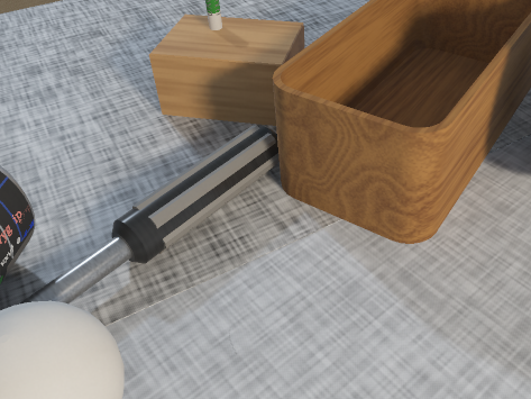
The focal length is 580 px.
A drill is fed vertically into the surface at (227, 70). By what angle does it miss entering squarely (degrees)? ~90°.
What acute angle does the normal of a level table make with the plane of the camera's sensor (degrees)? ~42°.
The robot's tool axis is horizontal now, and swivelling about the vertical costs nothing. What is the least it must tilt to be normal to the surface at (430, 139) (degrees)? ~0°.
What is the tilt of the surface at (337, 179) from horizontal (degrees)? ~90°.
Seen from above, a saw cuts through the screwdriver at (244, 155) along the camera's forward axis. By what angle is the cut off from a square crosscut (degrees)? ~47°.
